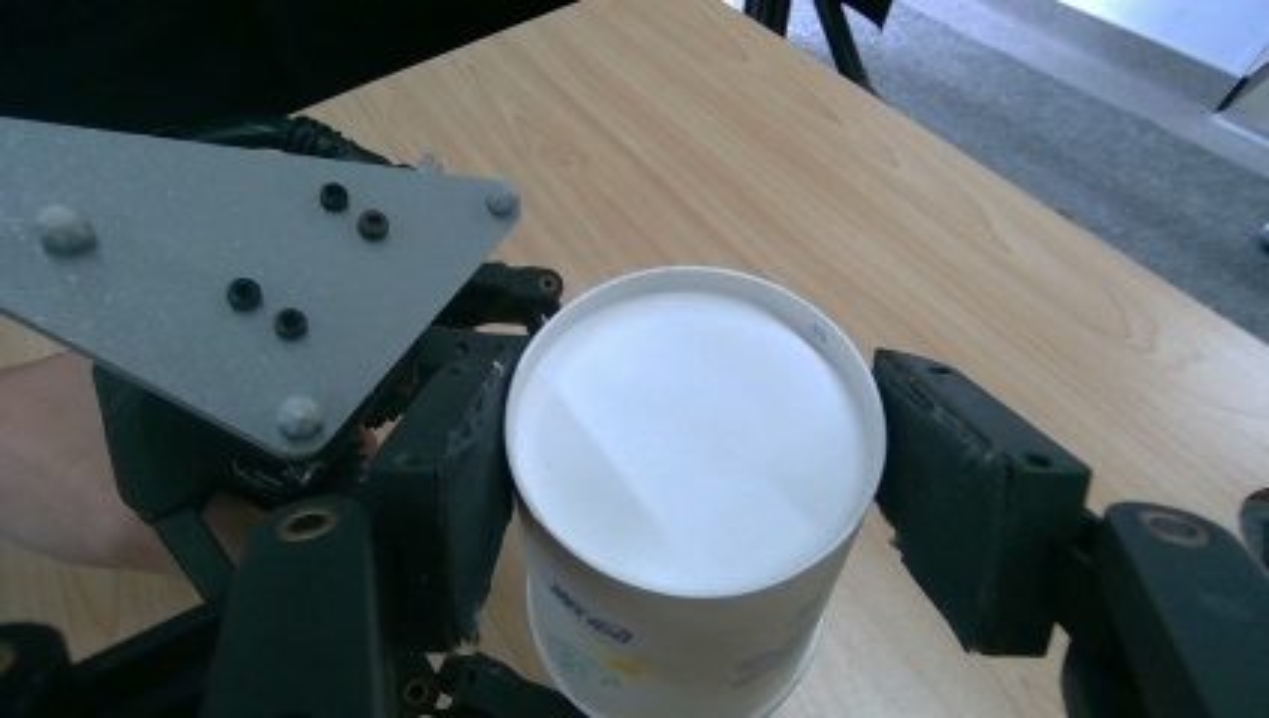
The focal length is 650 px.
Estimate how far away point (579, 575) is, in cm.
7.8
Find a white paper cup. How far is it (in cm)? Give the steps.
Position in the image: (698, 426)
Endpoints: (522, 492), (872, 492)
Span in the image = 872 - 522 = 350 px
True span ≈ 4.3 cm
Distance from the camera = focal length · true span / span in the image = 650 · 4.3 / 350 = 8.0 cm
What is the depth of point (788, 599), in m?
0.077
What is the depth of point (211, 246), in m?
0.085
